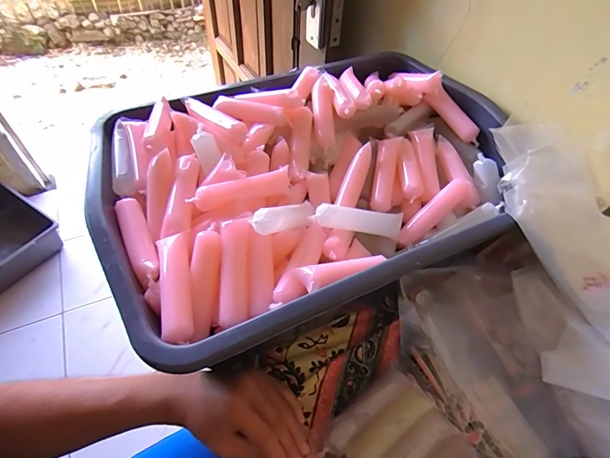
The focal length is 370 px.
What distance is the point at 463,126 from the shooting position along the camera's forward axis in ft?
1.726

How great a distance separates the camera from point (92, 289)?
1260 mm

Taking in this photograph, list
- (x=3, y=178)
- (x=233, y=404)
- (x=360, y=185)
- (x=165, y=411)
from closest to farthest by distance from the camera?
(x=233, y=404) < (x=165, y=411) < (x=360, y=185) < (x=3, y=178)

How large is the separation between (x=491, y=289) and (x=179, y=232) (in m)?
0.368

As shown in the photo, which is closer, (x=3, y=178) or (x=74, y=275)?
(x=74, y=275)

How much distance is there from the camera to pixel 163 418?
371 mm

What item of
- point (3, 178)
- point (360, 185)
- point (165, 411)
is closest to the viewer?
point (165, 411)

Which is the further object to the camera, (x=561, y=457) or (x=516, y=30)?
(x=516, y=30)

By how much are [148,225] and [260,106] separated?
210 millimetres

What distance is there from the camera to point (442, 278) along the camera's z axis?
468 mm

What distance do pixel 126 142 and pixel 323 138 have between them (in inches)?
9.72

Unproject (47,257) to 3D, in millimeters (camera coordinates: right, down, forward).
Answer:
(-932, 103, 1340)

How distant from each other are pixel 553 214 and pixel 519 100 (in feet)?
0.678

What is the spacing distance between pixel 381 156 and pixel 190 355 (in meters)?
0.343

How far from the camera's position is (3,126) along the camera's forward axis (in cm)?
137.6

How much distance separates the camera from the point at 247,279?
35.0 cm

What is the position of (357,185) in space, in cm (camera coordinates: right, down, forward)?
(6.7, -5.5, 46.8)

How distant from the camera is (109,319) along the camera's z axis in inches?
46.71

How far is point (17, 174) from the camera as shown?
148.6cm

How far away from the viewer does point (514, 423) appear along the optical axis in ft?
1.278

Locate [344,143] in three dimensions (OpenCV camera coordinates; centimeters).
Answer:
(5.4, -11.7, 50.6)

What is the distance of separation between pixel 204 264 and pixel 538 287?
0.347 meters

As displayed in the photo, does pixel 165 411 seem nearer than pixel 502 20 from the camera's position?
Yes
